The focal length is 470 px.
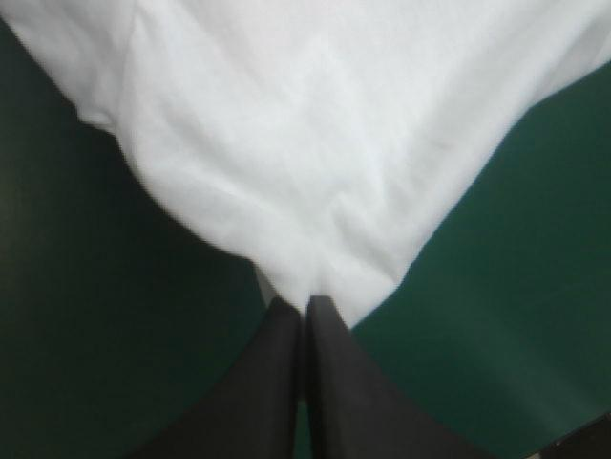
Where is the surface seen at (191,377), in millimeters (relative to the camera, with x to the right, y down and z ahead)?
(-42, 64, 179)

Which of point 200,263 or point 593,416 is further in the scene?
point 593,416

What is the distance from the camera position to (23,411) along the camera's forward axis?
0.540 feet

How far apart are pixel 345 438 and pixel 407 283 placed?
13.8cm

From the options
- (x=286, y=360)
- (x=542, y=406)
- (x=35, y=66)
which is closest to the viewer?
(x=286, y=360)

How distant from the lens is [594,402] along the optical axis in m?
0.254

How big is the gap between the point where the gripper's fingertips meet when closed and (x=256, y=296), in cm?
5.9

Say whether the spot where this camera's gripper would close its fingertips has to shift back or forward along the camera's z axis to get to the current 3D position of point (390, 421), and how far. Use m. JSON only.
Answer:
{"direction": "back", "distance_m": 0.053}

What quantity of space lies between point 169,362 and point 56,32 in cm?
11.5

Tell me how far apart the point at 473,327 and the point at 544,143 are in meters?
0.084

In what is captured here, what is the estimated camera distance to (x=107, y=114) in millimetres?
132

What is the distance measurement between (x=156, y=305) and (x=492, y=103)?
13.9 cm

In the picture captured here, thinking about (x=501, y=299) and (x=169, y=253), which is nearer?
(x=169, y=253)

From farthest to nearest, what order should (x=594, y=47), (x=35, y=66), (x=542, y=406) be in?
(x=542, y=406)
(x=594, y=47)
(x=35, y=66)

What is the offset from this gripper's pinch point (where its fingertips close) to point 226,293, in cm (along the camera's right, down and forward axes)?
(-2.9, 0.0, 5.1)

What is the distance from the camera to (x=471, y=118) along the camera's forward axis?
17.0cm

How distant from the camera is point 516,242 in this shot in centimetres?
20.2

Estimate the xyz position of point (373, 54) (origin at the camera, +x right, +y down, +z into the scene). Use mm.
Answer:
(24, -50, 157)

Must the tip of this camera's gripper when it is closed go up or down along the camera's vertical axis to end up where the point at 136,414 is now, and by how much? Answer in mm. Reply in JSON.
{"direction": "down", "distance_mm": 46}

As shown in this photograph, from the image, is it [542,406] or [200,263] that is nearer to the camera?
[200,263]

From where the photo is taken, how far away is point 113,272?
157 mm

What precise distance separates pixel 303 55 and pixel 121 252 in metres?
0.087

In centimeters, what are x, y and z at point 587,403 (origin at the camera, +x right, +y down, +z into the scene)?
(15.1, 10.4, 25.2)

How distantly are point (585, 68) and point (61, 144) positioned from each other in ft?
0.614

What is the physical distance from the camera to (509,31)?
16.7 centimetres

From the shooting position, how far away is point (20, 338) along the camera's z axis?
0.156 meters

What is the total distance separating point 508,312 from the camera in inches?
8.44
